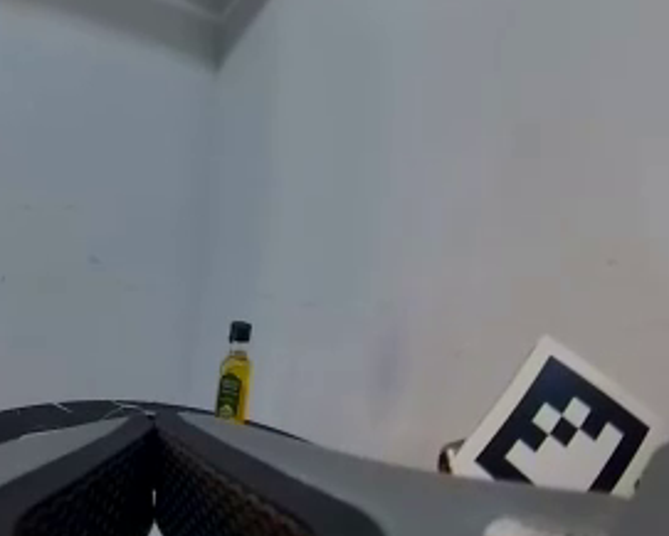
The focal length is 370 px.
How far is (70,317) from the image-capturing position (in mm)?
755

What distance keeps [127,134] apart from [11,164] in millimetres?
321

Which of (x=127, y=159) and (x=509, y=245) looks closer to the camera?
(x=509, y=245)

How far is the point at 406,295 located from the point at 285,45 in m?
0.71

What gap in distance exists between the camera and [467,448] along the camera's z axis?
0.15 metres

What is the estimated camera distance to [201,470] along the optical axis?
0.07 m

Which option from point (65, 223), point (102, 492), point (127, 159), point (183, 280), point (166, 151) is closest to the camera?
point (102, 492)

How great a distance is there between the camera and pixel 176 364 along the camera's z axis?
43.01 inches

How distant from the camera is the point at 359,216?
0.88m

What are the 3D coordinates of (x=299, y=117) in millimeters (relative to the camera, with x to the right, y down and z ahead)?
(-70, -385, 938)

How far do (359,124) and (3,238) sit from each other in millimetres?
859

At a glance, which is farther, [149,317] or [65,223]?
[149,317]

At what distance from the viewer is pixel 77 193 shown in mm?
725

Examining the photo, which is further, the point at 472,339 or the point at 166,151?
the point at 166,151

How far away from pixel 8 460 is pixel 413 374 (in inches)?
32.84

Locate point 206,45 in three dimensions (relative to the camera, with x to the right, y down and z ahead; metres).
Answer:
(-0.351, -0.703, 1.011)

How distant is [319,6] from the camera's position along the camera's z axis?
0.89 m

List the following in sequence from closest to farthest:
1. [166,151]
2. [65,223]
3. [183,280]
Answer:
1. [65,223]
2. [166,151]
3. [183,280]

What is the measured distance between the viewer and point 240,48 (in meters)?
1.01

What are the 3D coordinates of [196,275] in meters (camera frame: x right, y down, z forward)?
(-0.417, 0.028, 1.105)

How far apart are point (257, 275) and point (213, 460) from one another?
0.96 m

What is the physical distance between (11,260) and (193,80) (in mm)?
749

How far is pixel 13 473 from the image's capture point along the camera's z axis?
50mm
